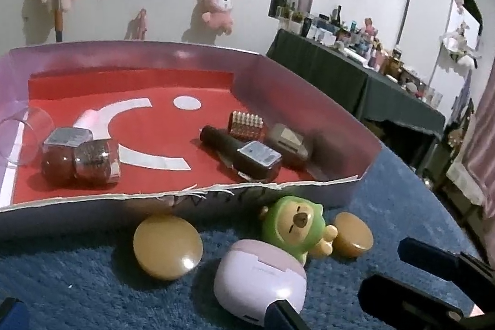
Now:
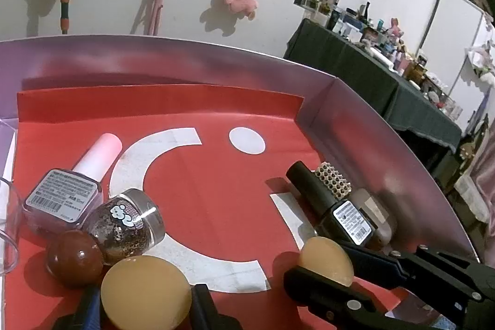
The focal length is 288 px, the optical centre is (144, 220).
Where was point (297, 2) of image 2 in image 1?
[272, 14]
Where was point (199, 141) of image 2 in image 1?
[150, 105]
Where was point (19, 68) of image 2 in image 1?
[31, 65]
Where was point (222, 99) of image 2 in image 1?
[169, 78]
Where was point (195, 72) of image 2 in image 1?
[146, 61]
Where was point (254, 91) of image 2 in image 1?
[192, 71]
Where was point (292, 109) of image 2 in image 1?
[227, 82]
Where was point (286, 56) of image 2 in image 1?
hidden
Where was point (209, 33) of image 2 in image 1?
hidden
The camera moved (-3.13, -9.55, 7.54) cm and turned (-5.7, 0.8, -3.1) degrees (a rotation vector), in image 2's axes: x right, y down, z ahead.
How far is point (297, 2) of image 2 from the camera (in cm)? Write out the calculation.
Same point in image 1: (272, 14)
Lens distortion: too large to triangulate
Estimated depth ≈ 98.0 cm
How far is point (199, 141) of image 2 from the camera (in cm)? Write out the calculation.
Same point in image 1: (150, 105)
Lens distortion: too large to triangulate
Estimated depth ≈ 21.2 cm
